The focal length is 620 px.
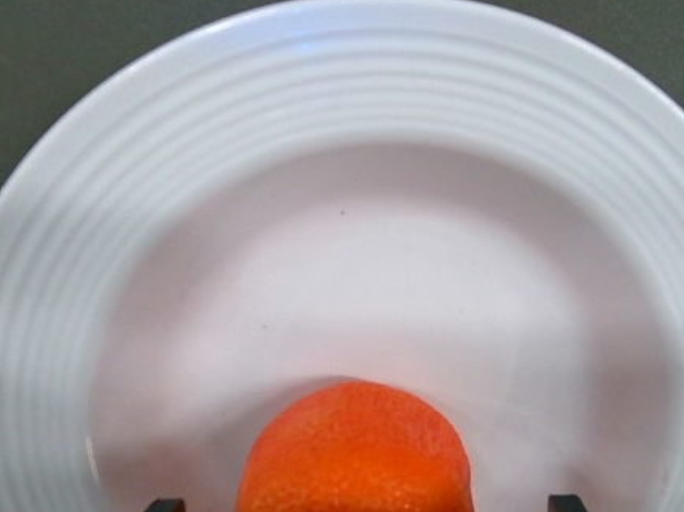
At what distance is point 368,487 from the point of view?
0.438 feet

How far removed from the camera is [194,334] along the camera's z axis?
0.170m

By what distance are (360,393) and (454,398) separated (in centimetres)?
3.1

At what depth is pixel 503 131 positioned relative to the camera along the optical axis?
0.482 feet

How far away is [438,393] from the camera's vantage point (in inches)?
6.97

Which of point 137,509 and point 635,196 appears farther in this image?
point 137,509

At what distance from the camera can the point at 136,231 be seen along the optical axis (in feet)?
0.497

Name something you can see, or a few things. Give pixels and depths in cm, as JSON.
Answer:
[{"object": "plate", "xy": [371, 93], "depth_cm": 14.5}]

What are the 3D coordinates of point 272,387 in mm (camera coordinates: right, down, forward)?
(-19, 38, 177)

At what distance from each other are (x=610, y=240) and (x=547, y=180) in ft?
0.076

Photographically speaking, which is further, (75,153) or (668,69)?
(668,69)

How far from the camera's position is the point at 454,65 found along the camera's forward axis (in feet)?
0.466

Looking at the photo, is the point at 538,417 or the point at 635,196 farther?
the point at 538,417

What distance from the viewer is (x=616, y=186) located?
147 millimetres

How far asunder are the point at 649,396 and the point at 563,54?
9.5cm

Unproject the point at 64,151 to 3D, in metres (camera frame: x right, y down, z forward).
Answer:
(-0.060, -0.022, 0.144)

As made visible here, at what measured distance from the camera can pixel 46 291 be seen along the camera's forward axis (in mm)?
152

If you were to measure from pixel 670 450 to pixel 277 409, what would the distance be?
113mm
